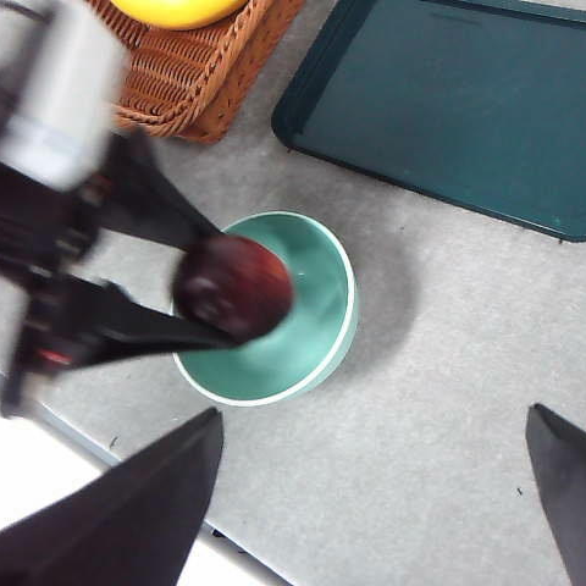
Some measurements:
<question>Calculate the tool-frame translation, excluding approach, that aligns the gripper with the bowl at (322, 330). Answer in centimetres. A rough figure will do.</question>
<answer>left: 3 cm, down: 8 cm</answer>
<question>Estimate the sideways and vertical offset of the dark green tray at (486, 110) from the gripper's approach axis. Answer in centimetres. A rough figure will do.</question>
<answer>right: 8 cm, up: 5 cm</answer>
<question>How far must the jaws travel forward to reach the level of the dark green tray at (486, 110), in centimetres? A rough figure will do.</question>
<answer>about 30 cm</answer>
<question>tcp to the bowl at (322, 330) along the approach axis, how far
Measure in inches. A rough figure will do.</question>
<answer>about 9 in</answer>
